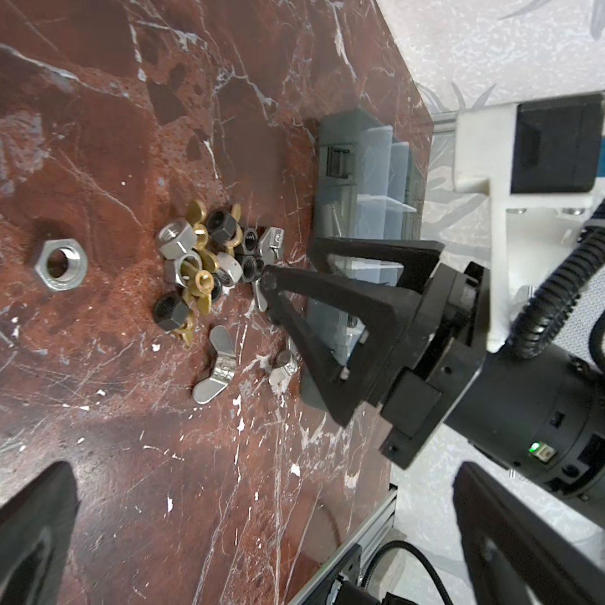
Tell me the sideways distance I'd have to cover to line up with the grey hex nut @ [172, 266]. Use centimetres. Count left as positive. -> 6.1
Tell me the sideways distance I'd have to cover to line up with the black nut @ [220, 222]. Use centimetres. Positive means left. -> 3.4
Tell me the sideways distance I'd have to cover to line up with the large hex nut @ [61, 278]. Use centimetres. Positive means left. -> 10.3
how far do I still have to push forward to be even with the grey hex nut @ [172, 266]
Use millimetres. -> 156
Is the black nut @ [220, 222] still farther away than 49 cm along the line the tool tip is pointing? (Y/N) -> N
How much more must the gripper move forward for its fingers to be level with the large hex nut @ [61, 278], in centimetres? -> 10.4
